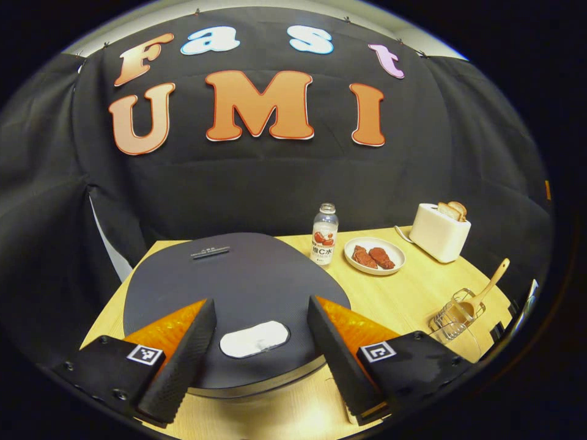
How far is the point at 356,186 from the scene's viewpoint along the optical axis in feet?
2.32

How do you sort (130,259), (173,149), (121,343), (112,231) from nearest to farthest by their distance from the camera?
(121,343) < (173,149) < (112,231) < (130,259)

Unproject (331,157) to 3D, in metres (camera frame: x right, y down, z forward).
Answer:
(0.140, -0.245, 0.643)

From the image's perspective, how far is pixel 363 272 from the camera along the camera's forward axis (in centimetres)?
48.0

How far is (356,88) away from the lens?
54.3 cm

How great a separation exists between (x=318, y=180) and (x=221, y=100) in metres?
0.45

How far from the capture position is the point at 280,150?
0.60m

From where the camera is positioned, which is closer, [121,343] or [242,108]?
[121,343]

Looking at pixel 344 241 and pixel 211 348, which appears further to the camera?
pixel 344 241

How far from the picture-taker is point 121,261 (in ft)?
2.20

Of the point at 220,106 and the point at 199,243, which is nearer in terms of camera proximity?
the point at 199,243

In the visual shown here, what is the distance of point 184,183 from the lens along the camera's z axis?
0.59 m

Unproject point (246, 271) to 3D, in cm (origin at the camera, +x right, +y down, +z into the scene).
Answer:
(-4.8, 6.1, 19.2)

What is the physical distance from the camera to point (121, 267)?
0.68m

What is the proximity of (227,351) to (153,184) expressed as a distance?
707mm

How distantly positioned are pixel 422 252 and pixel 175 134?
952mm

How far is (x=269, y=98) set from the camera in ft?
1.66

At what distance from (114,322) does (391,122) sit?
1.10 metres

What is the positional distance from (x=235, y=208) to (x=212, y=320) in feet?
1.88

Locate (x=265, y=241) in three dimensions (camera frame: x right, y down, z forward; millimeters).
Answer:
(-36, 31, 251)

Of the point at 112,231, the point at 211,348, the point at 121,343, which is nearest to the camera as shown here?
the point at 121,343

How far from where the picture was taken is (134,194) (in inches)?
23.49

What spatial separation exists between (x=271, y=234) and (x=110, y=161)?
30.42 inches
